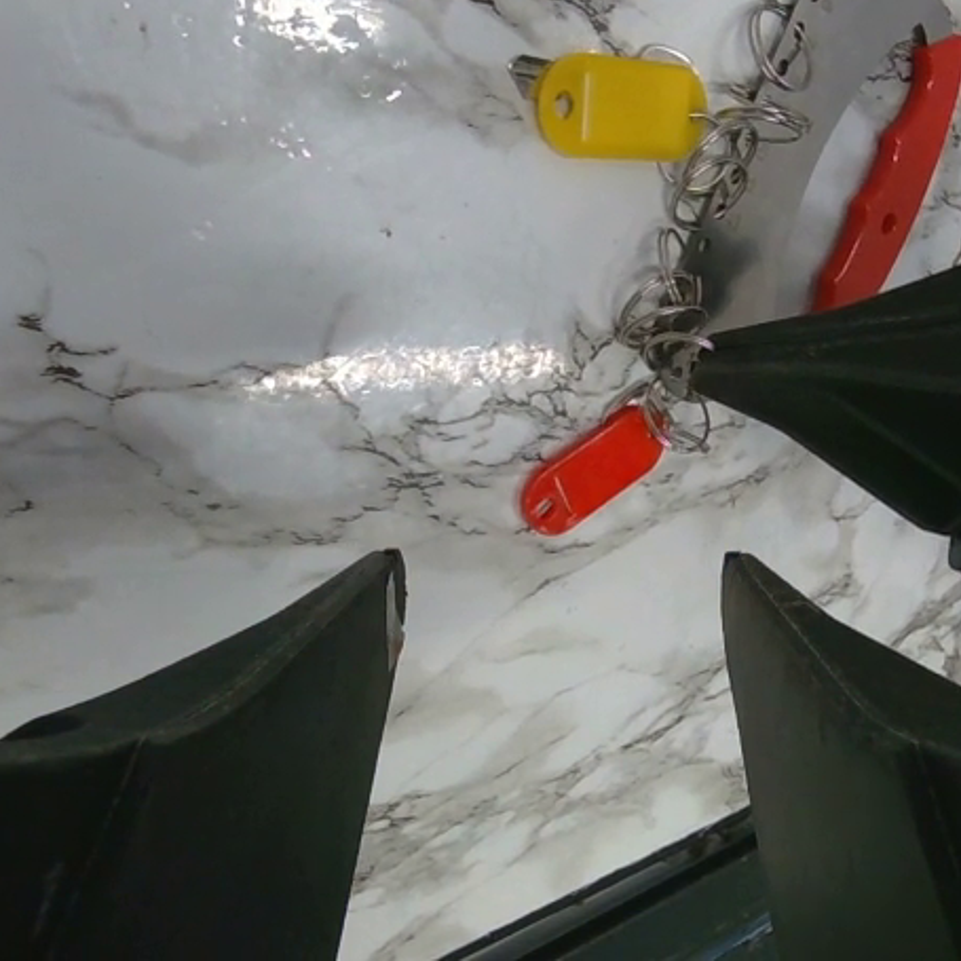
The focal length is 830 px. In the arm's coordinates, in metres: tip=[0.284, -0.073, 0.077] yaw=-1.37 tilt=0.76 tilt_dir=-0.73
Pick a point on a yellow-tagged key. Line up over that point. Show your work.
Yellow-tagged key: at (605, 106)
Going straight down, the gripper lands at: (401, 448)
Offset right in the picture ≈ 0.054 m
Offset up in the picture ≈ 0.074 m
Picture right, in the arm's axes = (cos(yaw), sin(yaw)) = (cos(-1.37), sin(-1.37)) = (0.199, -0.980)
Picture up, in the arm's axes = (-sin(yaw), cos(yaw)) = (0.980, 0.199)
Move = offset right × picture right + offset up × picture up = 0.054 × (0.199, -0.980) + 0.074 × (0.980, 0.199) = (0.083, -0.038) m
Goal = tip + move = (0.284, -0.073) + (0.083, -0.038) = (0.367, -0.111) m
Length of the move = √(0.083² + (-0.038)²) = 0.091 m
Lined up already (within 0.02 m)? 0.091 ≥ 0.02, so no
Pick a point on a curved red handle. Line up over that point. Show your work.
Curved red handle: at (881, 212)
Going straight down, the gripper lands at: (401, 448)
Offset right in the picture ≈ 0.166 m
Offset up in the picture ≈ 0.039 m
Picture right, in the arm's axes = (cos(yaw), sin(yaw)) = (cos(-1.37), sin(-1.37)) = (0.199, -0.980)
Picture up, in the arm's axes = (-sin(yaw), cos(yaw)) = (0.980, 0.199)
Move = offset right × picture right + offset up × picture up = 0.166 × (0.199, -0.980) + 0.039 × (0.980, 0.199) = (0.071, -0.155) m
Goal = tip + move = (0.284, -0.073) + (0.071, -0.155) = (0.355, -0.228) m
Length of the move = √(0.071² + (-0.155)²) = 0.170 m
Lined up already (within 0.02 m)? 0.170 ≥ 0.02, so no
